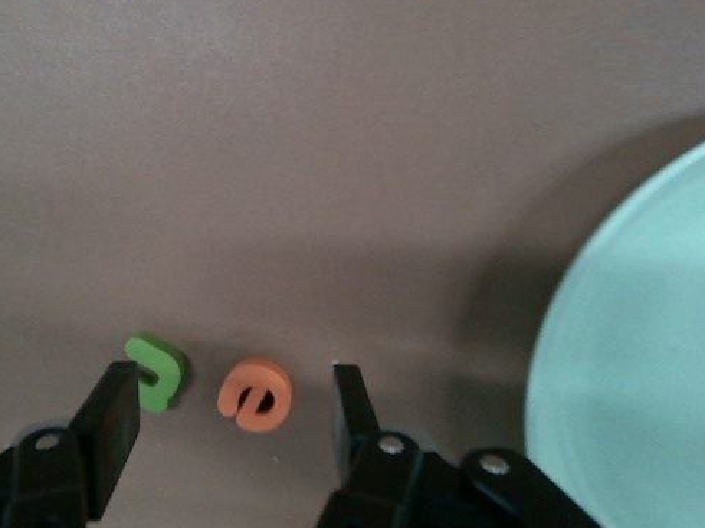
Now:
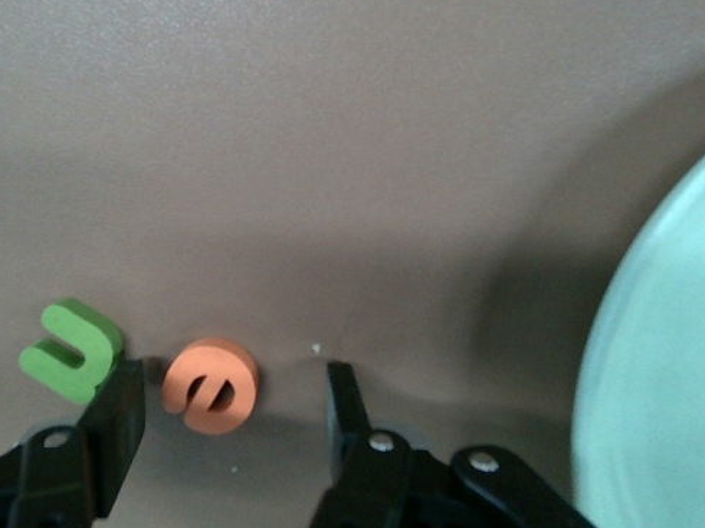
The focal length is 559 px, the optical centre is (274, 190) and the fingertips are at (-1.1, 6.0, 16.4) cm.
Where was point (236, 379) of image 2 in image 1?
[274, 389]
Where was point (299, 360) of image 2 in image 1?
[323, 369]
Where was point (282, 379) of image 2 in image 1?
[310, 385]
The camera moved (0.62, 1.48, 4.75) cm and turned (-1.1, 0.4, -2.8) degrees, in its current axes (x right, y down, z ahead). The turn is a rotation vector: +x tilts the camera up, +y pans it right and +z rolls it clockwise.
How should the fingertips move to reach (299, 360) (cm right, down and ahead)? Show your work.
Match in image 1: (323, 369)
Lens distortion: small
Without the rotation = (323, 369) rotated by (1.1, -0.4, 2.8) degrees = (310, 359)
Disparity in x = 310 - 299 = 11 px
Pixels from centre = 310 - 274 = 36 px
Depth = (focal length × move right - pixels from centre × move ahead) / disparity = (559 × 0.62 - 36 × 4.75) / 11 = (346.58 - 171) / 11 = 175.58 / 11 = 16.0 cm
Right of the camera = (x - centre x) × depth / focal length = (299 - 274) × 16.0 / 559 = 0.7 cm
Down from the camera = (y - centre y) × depth / focal length = (360 - 190) × 16.0 / 559 = 4.9 cm
Offset = (right, down, depth) - fingertips = (0.7, 4.9, 16.0) - (-1.1, 6.0, 16.4) = (1.8, -1.1, -0.4) cm
If I closed now, would that point be between the fingertips? maybe
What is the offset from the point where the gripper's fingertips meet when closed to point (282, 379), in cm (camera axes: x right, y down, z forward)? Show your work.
Match in image 1: (310, 385)
Lens distortion: small
Without the rotation = (310, 385) rotated by (1.1, -0.4, 2.8) degrees = (297, 374)
Disparity in x = 297 - 282 = 15 px
Pixels from centre = 297 - 274 = 23 px
Depth = (focal length × move right - pixels from centre × move ahead) / disparity = (559 × 0.62 - 23 × 4.75) / 15 = (346.58 - 109.25) / 15 = 237.33 / 15 = 15.8 cm
Right of the camera = (x - centre x) × depth / focal length = (282 - 274) × 15.8 / 559 = 0.2 cm
Down from the camera = (y - centre y) × depth / focal length = (379 - 190) × 15.8 / 559 = 5.3 cm
Offset = (right, down, depth) - fingertips = (0.2, 5.3, 15.8) - (-1.1, 6.0, 16.4) = (1.3, -0.7, -0.6) cm
If I closed now, would that point be between the fingertips? yes
